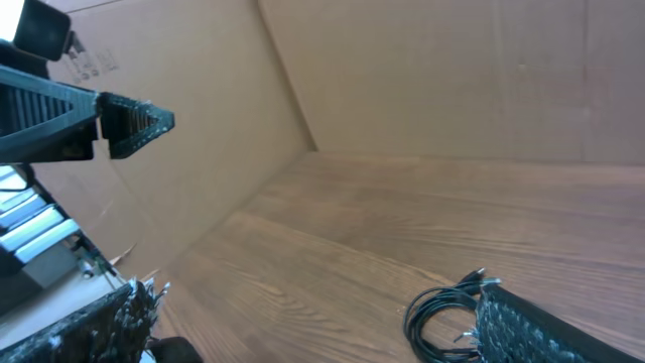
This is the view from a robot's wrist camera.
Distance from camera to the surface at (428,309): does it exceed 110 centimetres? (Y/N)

N

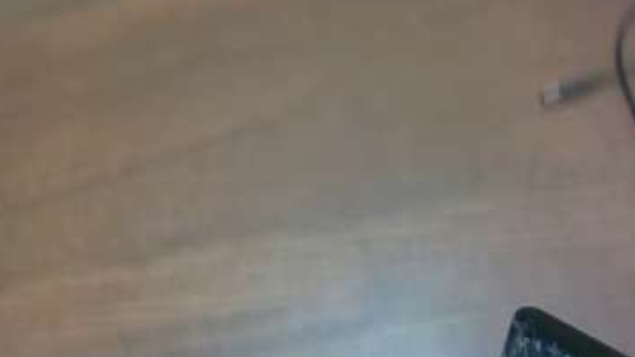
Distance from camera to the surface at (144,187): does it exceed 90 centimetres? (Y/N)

N

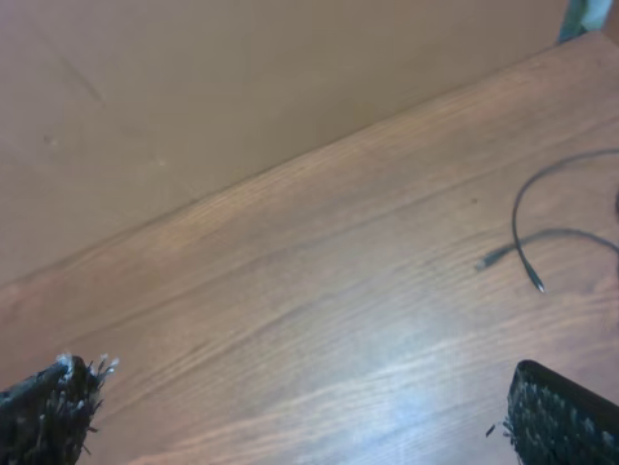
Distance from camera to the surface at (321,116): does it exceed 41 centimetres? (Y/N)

Y

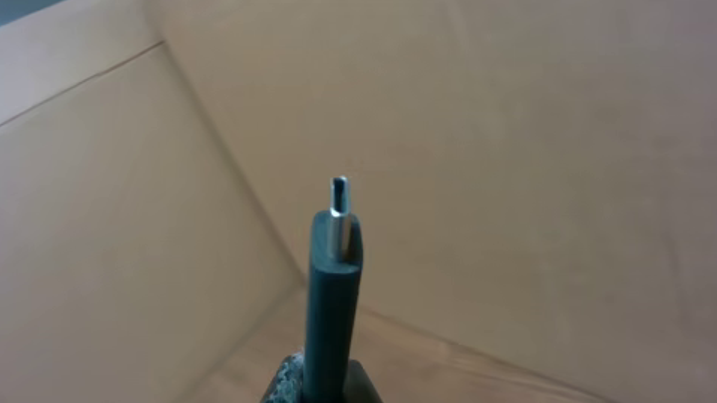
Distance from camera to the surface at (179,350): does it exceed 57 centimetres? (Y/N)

Y

